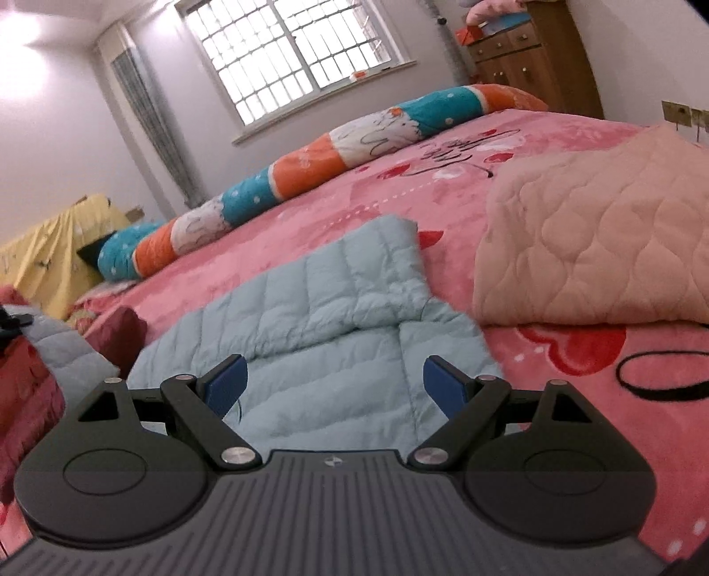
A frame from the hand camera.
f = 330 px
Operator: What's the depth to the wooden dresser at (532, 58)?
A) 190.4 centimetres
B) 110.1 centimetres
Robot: B)
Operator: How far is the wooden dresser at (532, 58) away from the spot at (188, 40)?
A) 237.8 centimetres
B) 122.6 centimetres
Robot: A)
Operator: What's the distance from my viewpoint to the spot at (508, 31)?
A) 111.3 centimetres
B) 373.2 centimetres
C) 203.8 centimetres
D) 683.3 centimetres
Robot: A)
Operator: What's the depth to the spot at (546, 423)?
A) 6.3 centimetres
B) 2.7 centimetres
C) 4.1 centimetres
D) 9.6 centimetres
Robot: A)
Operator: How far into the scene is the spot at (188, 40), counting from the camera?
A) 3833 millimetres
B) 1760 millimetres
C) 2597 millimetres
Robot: B)
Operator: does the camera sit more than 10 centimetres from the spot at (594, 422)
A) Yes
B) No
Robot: B)
